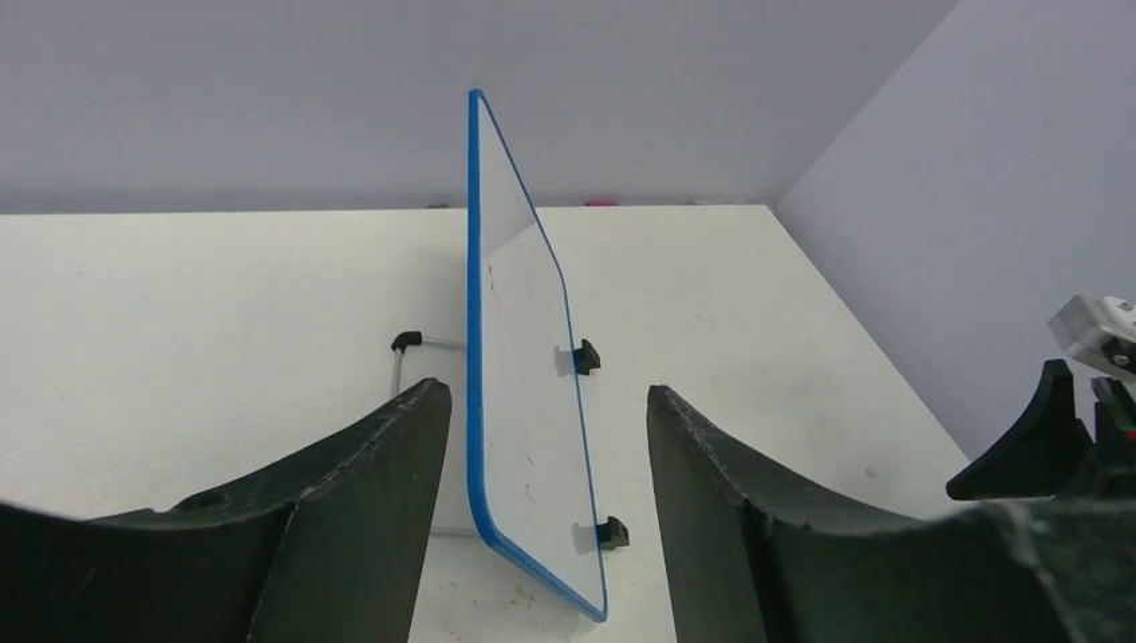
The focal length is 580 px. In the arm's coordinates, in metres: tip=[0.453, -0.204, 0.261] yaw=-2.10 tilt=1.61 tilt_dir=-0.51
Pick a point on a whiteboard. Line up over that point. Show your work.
Whiteboard: at (531, 468)
Where the gripper would land: (365, 631)
Gap right in the picture ≈ 0.045 m
Gap up in the picture ≈ 0.050 m
Picture right, in the arm's axes = (cos(yaw), sin(yaw)) = (cos(-2.10), sin(-2.10)) = (-0.505, -0.863)
Picture up, in the arm's axes = (-sin(yaw), cos(yaw)) = (0.863, -0.505)
Move = gap right × picture right + gap up × picture up = 0.045 × (-0.505, -0.863) + 0.050 × (0.863, -0.505) = (0.020, -0.064) m
Target = tip + move = (0.453, -0.204) + (0.020, -0.064) = (0.473, -0.268) m
Length of the move = √(0.020² + (-0.064)²) = 0.067 m
Lined up before the move (within 0.02 m)? 0.067 ≥ 0.02, so no
